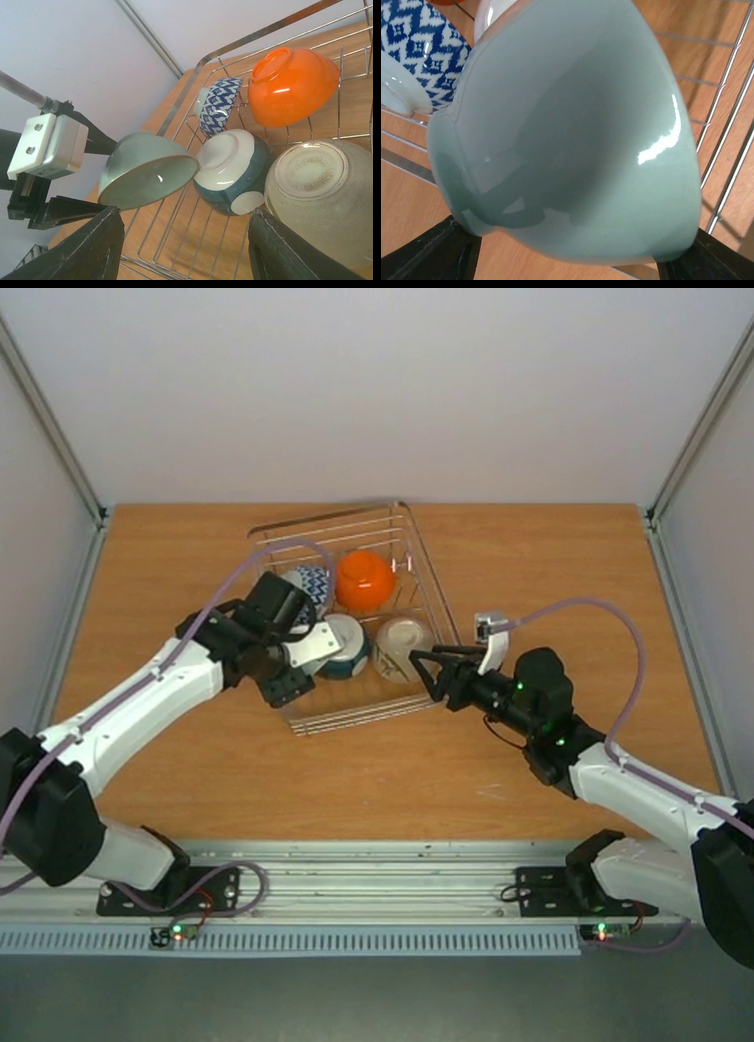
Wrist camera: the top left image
Q: Relative to my fingertips, how far to the side is the teal-banded white bowl at (233, 168)? Roughly is fine. Use a full sentence.
A: The TCP must translate sideways to align with the teal-banded white bowl at (233, 168), by 2 inches right.
Q: Looking down the gripper's axis, how far ahead of the tips is the teal-banded white bowl at (233, 168)? Roughly is fine. Use a full sentence.
A: The forward offset of the teal-banded white bowl at (233, 168) from the gripper's fingertips along the tool axis is 6 inches.
